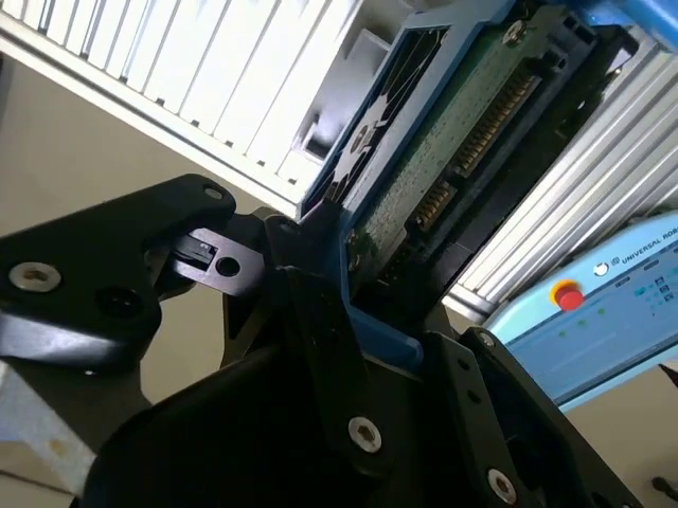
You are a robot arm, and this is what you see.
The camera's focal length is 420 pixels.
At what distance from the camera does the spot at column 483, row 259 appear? 52.6 centimeters from the camera.
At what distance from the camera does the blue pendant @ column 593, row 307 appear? 52.2 centimeters from the camera.
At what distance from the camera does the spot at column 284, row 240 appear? 11.6 centimeters from the camera.
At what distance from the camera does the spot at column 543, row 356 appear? 55.6 centimeters from the camera.
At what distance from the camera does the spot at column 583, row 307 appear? 52.1 centimeters from the camera.
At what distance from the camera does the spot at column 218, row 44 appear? 41.7 centimeters from the camera.
